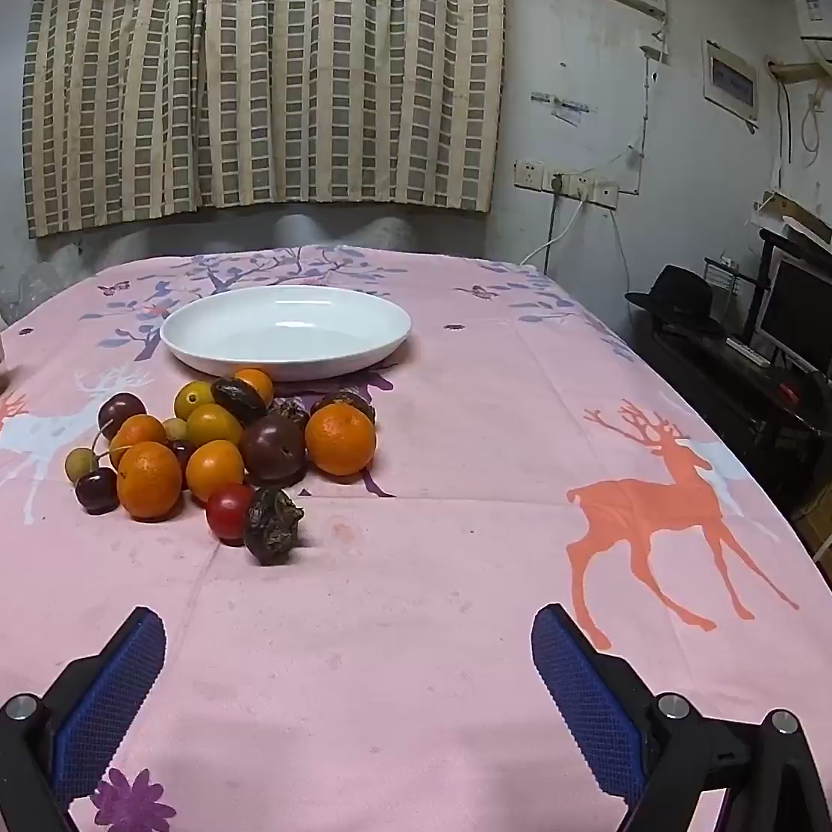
<question>To get to the white plate located at <286, 331>, which way along the depth axis does the dark wrinkled fruit located at <270, 527> move, closer to the camera or farther from it?</question>
<answer>farther</answer>
<question>is the white plate located at <286, 331> down or up from the dark wrinkled fruit located at <270, 527> in the frame</question>
<answer>up</answer>
<question>Would a 4 cm gap between the fingers be too small for the dark wrinkled fruit located at <270, 527>? Answer yes or no.</question>
<answer>No.</answer>
<question>Move the dark wrinkled fruit located at <270, 527>, not the camera: which way, horizontally, gets it centred in the image?</question>
<answer>right</answer>
